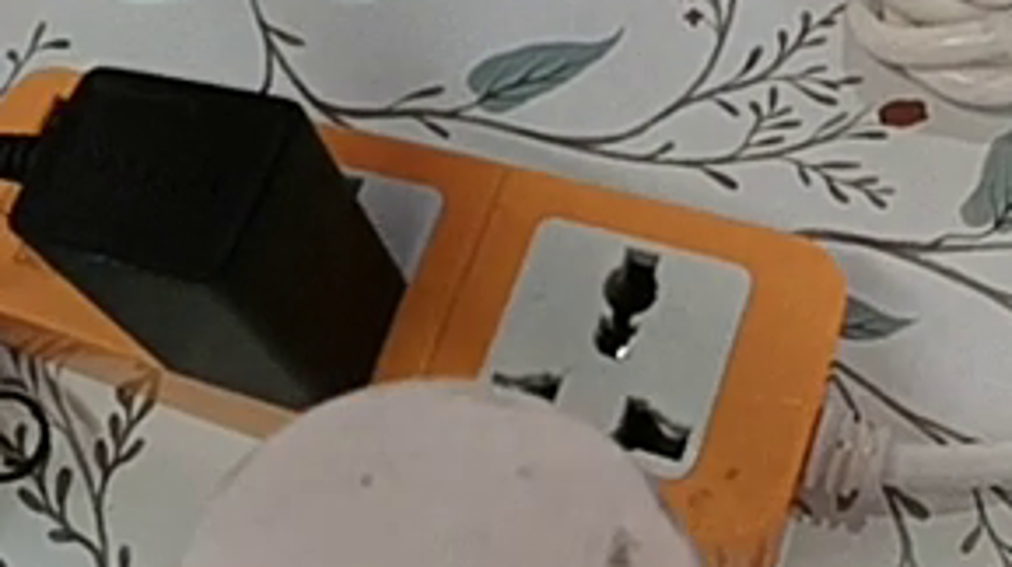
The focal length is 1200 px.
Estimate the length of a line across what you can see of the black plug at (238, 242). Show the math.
Physical span ≈ 5.8 cm
Endpoints: (70, 95), (376, 363)
Span in pixels = √((376 - 70)² + (363 - 95)²) = 407 px
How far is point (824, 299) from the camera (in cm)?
16.6
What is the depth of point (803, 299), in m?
0.167
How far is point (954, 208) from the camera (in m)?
0.201
